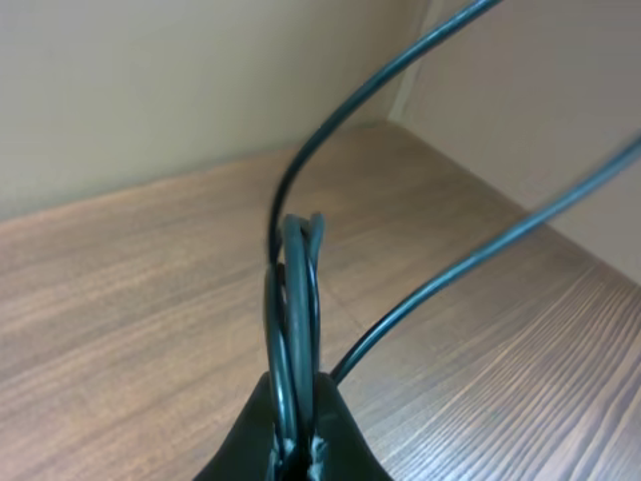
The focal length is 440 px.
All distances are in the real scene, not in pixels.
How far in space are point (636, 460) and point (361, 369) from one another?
1.073 ft

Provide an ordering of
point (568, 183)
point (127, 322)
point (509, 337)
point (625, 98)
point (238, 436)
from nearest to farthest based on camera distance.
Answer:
point (238, 436) → point (127, 322) → point (509, 337) → point (625, 98) → point (568, 183)

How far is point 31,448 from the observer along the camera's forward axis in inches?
14.46

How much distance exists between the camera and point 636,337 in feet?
2.153

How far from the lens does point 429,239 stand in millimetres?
716

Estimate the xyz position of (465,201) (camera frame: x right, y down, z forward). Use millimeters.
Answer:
(272, -74, 829)

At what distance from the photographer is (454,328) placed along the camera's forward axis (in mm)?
585

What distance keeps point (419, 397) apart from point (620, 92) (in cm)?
57.9

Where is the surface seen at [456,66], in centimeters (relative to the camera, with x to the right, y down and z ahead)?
(27.1, -35.0, 87.8)

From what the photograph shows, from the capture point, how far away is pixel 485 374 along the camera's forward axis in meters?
0.542

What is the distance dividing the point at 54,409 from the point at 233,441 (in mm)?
430

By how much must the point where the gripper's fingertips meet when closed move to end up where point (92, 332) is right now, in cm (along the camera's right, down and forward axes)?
(-24.5, 6.7, 36.7)

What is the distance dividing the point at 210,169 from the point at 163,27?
0.238 m

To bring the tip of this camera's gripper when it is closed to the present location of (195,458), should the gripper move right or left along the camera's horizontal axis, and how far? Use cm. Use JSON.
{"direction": "left", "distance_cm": 11.1}

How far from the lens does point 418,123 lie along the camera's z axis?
983 mm

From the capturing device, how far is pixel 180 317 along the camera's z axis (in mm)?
502

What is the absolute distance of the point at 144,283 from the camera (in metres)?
0.524

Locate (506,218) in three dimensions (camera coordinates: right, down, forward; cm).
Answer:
(34.4, -4.1, 81.7)

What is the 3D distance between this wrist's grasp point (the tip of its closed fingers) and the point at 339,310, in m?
0.473

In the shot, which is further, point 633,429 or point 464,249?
point 464,249

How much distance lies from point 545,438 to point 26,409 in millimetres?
544

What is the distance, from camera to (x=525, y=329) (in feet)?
2.016

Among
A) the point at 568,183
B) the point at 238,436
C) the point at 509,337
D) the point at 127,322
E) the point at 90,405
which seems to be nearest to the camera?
the point at 238,436

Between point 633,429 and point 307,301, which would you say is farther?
point 633,429

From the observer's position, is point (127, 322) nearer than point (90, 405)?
No

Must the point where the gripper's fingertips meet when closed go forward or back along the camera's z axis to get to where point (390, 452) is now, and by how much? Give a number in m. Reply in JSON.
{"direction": "forward", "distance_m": 0.347}

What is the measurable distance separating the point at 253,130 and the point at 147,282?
13.97 inches
